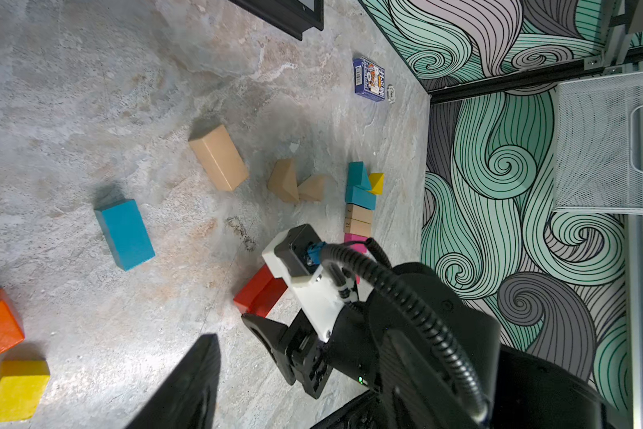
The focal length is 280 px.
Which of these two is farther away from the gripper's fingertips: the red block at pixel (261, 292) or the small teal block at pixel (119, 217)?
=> The red block.
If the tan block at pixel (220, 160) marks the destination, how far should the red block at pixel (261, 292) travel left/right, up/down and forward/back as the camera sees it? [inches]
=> Left: 1.4 inches, up: 5.5 inches, back: 1.6 inches.
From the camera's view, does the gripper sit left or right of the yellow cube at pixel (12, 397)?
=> Right.
